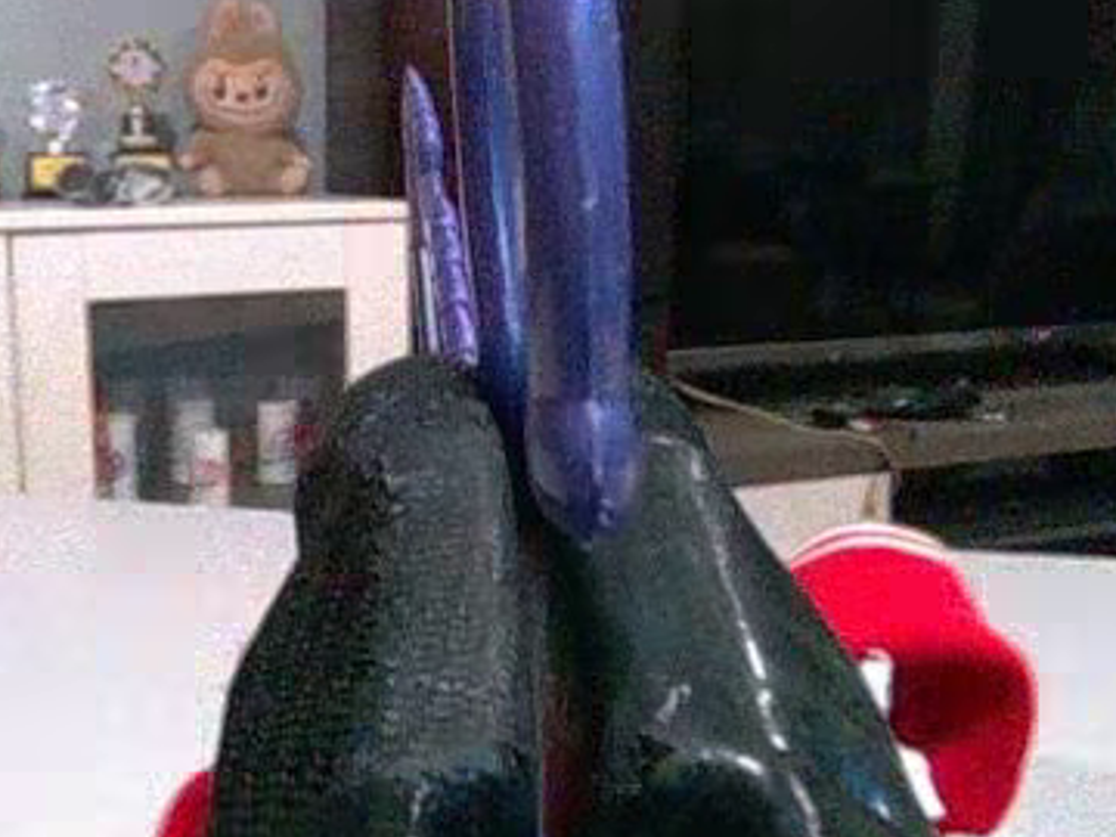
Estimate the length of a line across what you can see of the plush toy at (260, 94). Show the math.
Real span: about 11.9 cm
Endpoints: (190, 94), (299, 94)
Apparent span = 299 - 190 = 109 px
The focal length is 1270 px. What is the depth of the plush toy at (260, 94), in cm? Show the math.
Depth = focal length * real span / apparent span = 1270 * 11.9 / 109 = 138.7 cm
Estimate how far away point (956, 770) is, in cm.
29.5
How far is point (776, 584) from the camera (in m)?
0.067
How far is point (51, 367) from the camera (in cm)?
110.7
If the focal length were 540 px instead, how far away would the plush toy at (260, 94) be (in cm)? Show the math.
Depth = focal length * real span / apparent span = 540 * 11.9 / 109 = 59.0 cm
